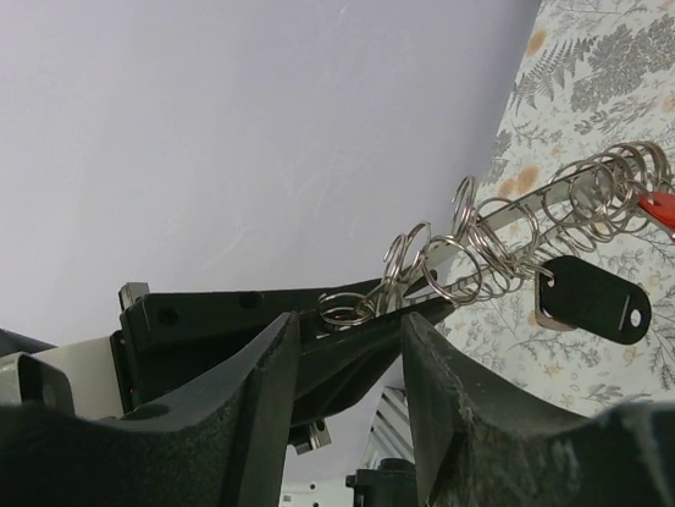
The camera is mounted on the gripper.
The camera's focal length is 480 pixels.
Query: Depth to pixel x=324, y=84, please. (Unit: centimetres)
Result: Roughly 72.3 centimetres from the viewpoint.
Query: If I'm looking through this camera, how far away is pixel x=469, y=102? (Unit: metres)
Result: Pixel x=469, y=102 sits about 0.788 metres away.
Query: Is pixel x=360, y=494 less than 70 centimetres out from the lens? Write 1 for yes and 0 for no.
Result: 1
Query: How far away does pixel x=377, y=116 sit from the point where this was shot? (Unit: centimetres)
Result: Depth: 75.0 centimetres.
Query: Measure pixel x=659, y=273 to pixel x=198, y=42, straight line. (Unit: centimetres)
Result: My estimate is 62.6 centimetres.
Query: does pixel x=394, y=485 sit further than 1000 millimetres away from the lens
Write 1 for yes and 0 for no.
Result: 0
